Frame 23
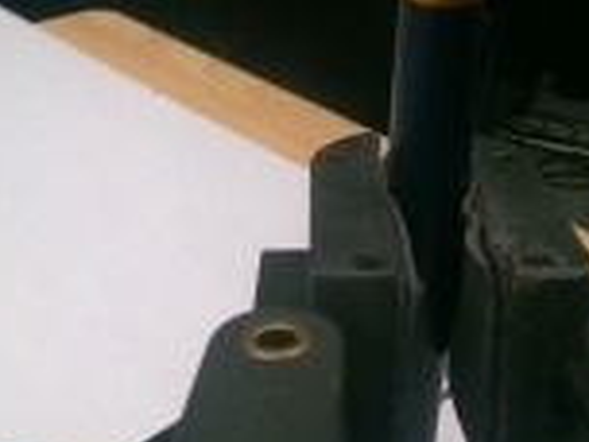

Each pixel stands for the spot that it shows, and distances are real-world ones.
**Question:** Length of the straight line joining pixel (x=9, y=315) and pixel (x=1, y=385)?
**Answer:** 1.6 in.

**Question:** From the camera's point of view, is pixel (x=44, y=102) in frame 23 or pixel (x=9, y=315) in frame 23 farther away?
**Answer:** Pixel (x=44, y=102) in frame 23.

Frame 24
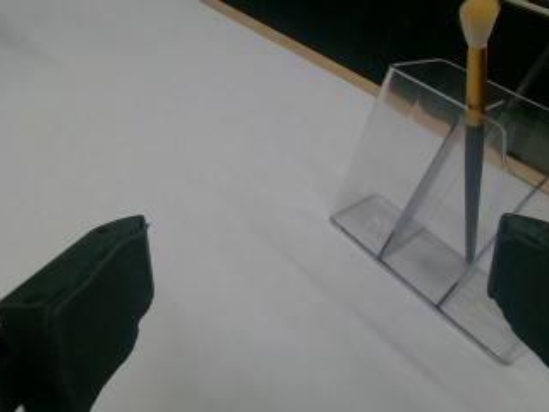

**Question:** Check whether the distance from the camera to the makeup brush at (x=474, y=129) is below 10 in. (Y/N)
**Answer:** Y.

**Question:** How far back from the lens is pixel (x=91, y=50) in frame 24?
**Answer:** 14.0 in.

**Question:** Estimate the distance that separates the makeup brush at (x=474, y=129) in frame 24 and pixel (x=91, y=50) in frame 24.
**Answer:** 13.6 in.

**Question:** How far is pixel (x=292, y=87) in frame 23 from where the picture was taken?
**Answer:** 67.1 in.

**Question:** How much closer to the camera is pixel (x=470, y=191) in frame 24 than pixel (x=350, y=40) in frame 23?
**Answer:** 58.4 in.

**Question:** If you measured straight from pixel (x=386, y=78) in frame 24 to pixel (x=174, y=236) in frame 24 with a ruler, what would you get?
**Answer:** 5.4 in.

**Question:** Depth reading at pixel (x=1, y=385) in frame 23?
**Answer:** 13.2 in.

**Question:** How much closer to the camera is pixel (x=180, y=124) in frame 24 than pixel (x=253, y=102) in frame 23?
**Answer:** 12.2 in.

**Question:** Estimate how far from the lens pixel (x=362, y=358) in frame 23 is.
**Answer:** 2.9 in.

